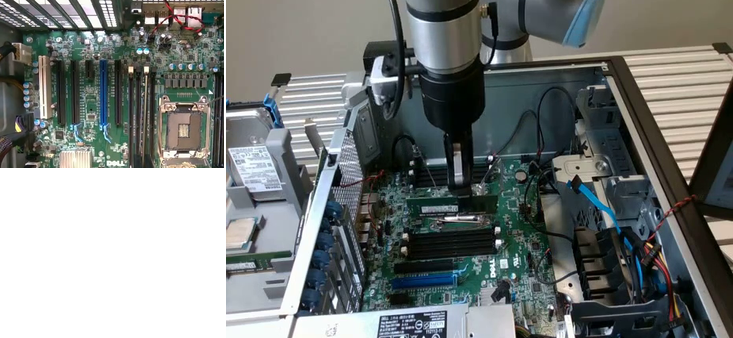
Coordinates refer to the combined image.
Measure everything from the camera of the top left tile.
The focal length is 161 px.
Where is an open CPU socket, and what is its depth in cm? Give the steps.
Location: (185, 130)
Edge pixels: (183, 160), (184, 102)
Apparent span = √((184 − 183)² + (160 − 102)²) = 58 px
Actual span ≈ 8.5 cm
Distance = focal length × actual span ÷ apparent span = 161 × 8.5 ÷ 58 = 23.6 cm
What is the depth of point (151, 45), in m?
0.229
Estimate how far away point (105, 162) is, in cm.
24.0
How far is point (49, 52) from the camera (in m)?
0.228
